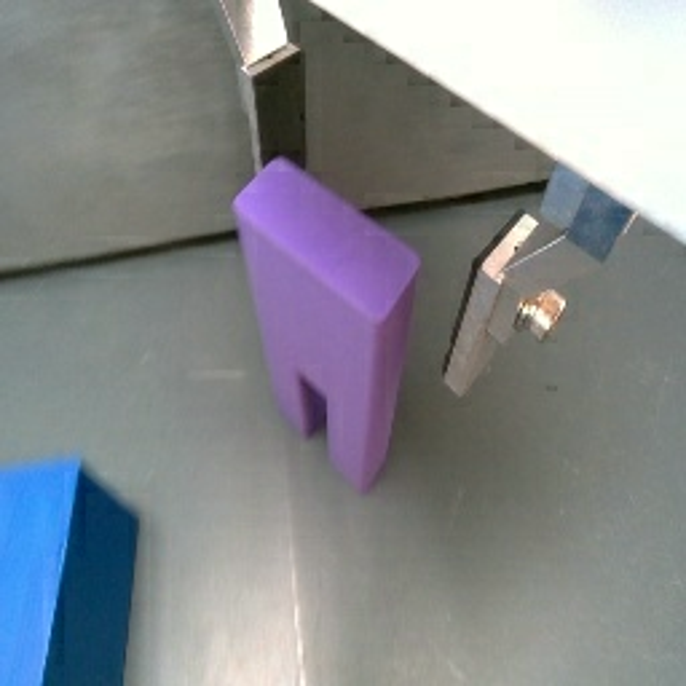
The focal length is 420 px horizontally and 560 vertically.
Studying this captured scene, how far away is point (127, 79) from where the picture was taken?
22.0 centimetres

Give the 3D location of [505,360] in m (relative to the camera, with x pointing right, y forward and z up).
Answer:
(0.087, 0.213, -0.005)

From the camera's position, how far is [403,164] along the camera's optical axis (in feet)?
0.798

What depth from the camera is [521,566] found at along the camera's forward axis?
0.172 metres

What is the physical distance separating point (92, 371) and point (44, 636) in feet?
0.380

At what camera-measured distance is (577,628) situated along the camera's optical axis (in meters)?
0.163

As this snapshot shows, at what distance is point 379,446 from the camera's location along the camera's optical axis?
0.540ft

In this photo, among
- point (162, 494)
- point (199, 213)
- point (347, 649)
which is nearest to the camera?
point (347, 649)

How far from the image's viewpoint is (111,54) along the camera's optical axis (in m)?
0.217

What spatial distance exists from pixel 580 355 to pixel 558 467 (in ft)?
0.168

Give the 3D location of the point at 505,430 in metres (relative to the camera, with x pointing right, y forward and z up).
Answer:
(0.080, 0.198, -0.030)

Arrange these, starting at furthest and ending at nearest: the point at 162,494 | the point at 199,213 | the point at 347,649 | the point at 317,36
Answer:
1. the point at 199,213
2. the point at 317,36
3. the point at 162,494
4. the point at 347,649

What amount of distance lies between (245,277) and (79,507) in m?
0.126

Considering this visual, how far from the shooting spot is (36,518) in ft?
0.441

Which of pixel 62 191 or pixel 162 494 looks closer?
pixel 162 494

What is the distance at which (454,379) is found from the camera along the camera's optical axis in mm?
137

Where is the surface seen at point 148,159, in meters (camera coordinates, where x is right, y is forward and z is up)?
(-0.103, 0.231, 0.078)

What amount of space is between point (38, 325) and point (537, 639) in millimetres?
266

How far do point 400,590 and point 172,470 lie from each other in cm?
10.8

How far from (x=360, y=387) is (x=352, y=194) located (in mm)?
143

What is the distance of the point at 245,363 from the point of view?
0.215 meters

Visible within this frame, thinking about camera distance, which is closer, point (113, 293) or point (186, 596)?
point (186, 596)

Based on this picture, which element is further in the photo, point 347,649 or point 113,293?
point 113,293
